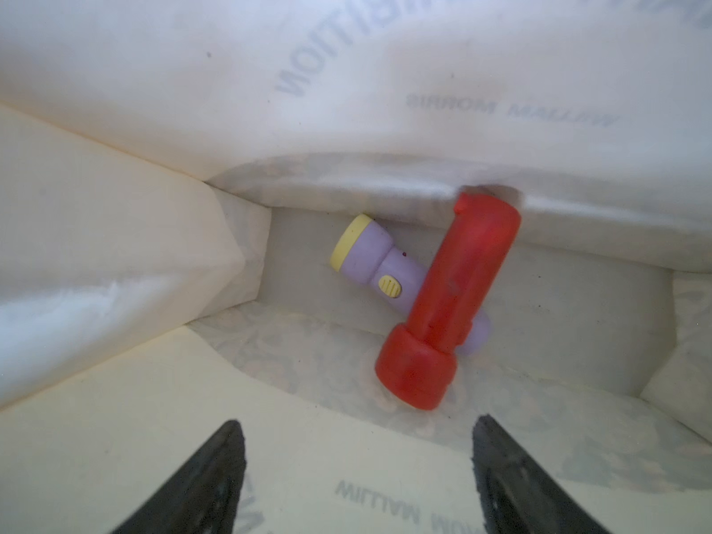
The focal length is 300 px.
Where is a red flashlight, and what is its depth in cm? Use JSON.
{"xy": [417, 364], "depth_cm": 17.1}
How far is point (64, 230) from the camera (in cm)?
8.2
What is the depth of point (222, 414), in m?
0.154
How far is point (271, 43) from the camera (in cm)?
10.0
